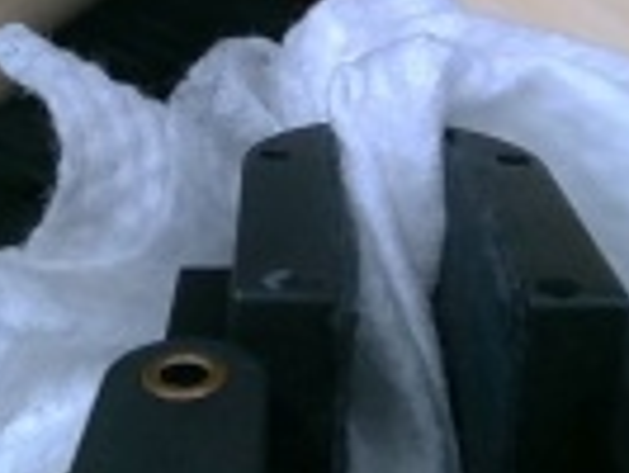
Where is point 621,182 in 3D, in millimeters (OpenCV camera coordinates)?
(28, -5, 96)

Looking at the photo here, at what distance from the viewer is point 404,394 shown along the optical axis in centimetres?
8.9

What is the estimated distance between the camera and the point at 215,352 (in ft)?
0.230

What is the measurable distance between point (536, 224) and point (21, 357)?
0.048 meters

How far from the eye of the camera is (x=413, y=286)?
0.300 ft

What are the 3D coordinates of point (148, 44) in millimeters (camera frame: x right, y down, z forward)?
(-23, -27, 140)

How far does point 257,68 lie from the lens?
0.355 feet

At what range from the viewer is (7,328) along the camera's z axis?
0.314ft

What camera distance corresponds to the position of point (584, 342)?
0.232 ft

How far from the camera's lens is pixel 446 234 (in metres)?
0.091

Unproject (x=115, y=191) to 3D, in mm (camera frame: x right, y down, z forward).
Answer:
(-19, -4, 99)

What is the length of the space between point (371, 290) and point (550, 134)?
2.3 centimetres

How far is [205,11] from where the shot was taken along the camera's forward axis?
14.6 centimetres

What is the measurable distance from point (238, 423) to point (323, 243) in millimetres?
18

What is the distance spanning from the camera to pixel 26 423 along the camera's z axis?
92 mm

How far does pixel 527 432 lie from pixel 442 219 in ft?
0.080
